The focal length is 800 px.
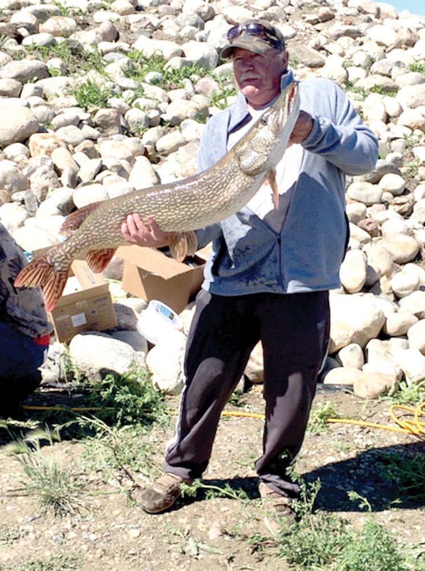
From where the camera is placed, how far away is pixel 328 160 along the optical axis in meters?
3.67

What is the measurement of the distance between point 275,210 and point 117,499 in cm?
196

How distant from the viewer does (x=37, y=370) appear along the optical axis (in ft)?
17.7

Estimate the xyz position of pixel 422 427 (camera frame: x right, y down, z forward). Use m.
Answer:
(1.43, 0.97, 5.46)

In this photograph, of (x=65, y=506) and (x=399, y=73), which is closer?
(x=65, y=506)

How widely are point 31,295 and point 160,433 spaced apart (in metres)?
1.24

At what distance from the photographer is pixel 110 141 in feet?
32.4

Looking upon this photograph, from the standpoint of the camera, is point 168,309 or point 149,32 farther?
point 149,32

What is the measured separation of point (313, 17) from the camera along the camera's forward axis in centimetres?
1475

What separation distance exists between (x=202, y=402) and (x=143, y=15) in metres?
10.9

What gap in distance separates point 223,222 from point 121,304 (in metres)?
3.13

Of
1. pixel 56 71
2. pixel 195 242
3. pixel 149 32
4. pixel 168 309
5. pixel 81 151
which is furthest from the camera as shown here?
pixel 149 32

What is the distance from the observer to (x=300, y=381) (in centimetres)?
396

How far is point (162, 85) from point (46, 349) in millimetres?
7275

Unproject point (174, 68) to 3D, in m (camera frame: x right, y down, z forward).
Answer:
(-0.57, -3.29, 12.15)

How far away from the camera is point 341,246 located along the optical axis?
12.8 ft

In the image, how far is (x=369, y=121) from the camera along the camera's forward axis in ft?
37.1

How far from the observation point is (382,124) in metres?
11.2

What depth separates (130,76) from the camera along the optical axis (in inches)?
463

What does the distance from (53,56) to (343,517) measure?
925 cm

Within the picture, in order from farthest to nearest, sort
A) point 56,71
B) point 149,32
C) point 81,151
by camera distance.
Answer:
point 149,32
point 56,71
point 81,151

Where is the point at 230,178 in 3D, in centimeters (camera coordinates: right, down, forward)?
(8, -48, 361)

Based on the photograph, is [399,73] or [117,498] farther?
[399,73]
